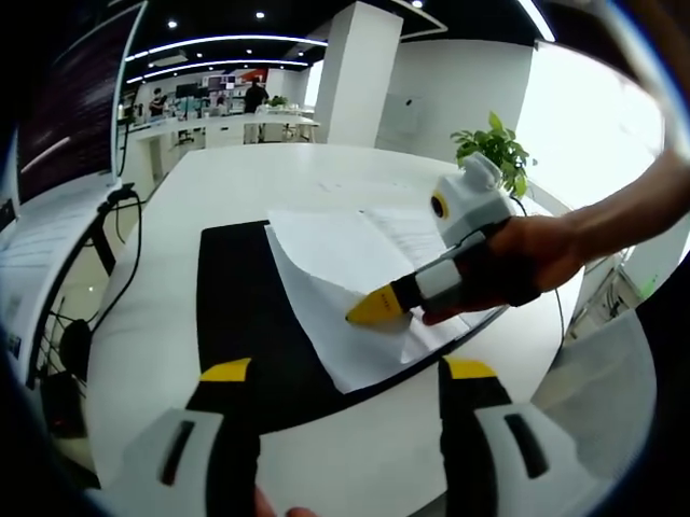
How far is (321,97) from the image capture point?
2455 millimetres

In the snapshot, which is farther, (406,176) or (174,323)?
(406,176)

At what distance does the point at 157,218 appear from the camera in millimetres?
331

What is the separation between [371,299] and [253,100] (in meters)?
4.530

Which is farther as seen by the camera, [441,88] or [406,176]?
[441,88]

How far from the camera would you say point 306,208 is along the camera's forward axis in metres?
0.435

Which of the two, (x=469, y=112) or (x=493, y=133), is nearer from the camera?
(x=493, y=133)

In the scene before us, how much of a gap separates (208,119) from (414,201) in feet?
9.246

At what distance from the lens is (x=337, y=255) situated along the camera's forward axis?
32.8 cm

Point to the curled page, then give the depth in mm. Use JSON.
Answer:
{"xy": [325, 260], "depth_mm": 316}

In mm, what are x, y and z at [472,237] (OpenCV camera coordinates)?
(101, -17, 163)

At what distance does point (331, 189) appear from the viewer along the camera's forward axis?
53.7cm

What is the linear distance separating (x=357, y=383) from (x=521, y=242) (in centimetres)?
19.2

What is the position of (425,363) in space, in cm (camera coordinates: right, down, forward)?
(8.2, 11.1, 21.3)

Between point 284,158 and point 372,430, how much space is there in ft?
2.568

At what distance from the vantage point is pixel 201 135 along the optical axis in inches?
152.72

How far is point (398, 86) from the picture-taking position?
279.8cm

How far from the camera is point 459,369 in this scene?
86mm
